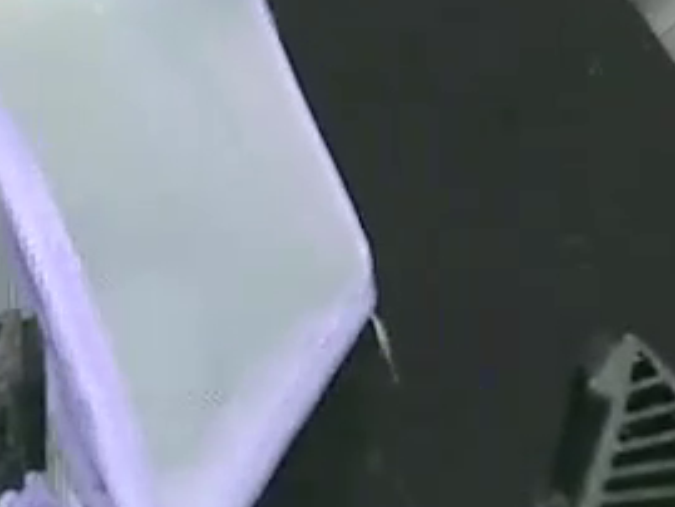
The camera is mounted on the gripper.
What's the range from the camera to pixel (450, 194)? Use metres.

around 0.390 metres

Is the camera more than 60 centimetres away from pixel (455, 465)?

no

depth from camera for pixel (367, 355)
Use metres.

around 0.359 metres

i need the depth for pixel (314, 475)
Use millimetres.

around 340 millimetres

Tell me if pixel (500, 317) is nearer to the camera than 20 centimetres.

no

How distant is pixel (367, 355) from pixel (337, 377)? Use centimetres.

around 1.3 centimetres

